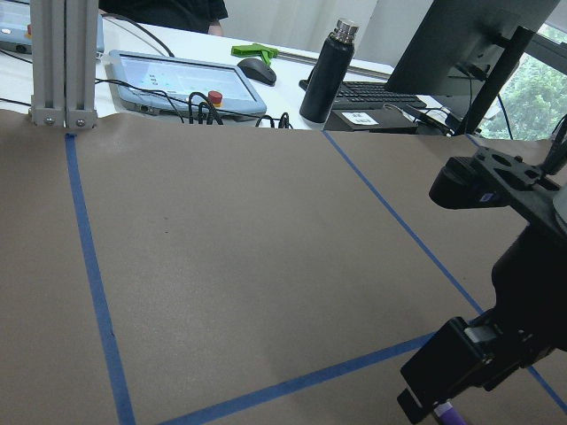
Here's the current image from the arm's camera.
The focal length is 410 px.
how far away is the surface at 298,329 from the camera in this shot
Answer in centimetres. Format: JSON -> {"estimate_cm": 38}
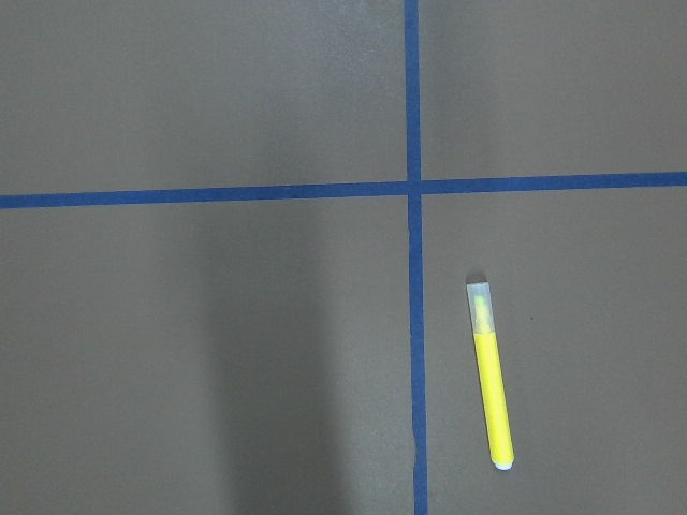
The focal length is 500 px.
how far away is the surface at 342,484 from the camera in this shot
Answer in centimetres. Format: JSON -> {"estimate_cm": 37}
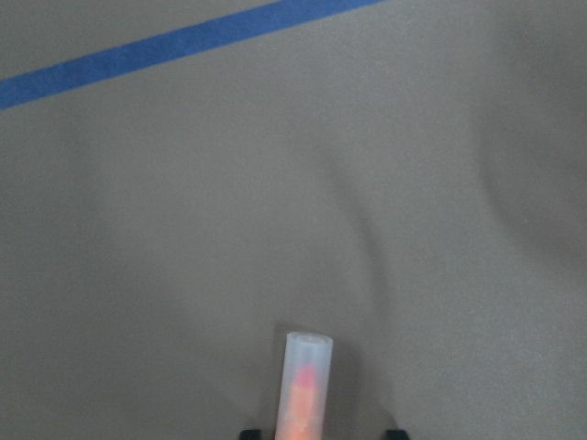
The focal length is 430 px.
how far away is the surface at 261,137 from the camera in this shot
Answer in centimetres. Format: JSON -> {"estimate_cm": 15}
